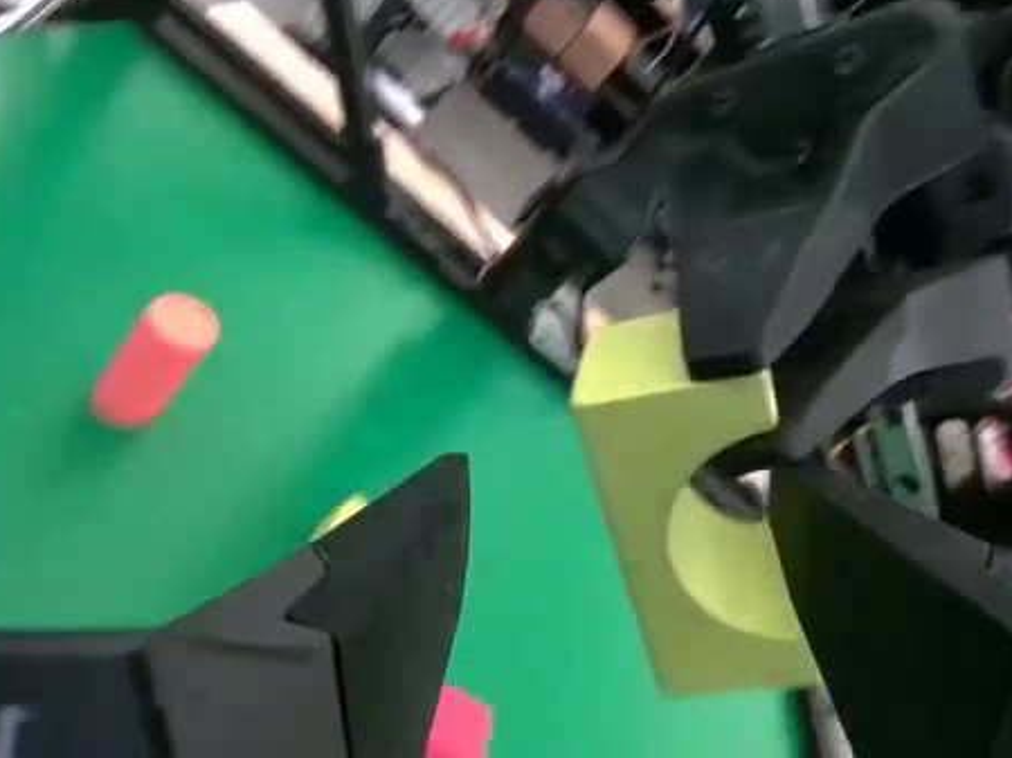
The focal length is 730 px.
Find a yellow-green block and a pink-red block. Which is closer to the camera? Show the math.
Yellow-green block: pixel (660, 419), depth ≈ 10.4 cm
Pink-red block: pixel (464, 705), depth ≈ 31.7 cm
Depths: 10.4 < 31.7
Answer: yellow-green block
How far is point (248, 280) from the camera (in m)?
0.438
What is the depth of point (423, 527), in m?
0.079
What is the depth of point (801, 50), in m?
0.132
